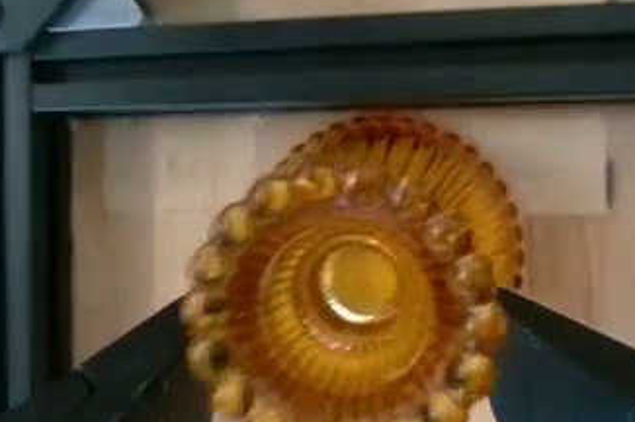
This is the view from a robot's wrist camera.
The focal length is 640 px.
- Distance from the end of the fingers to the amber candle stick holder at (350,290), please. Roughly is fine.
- About 0.02 m.
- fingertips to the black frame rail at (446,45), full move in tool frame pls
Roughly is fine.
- Right: 0.02 m, up: 0.04 m, forward: 0.05 m.
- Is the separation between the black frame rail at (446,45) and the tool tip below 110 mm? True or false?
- true
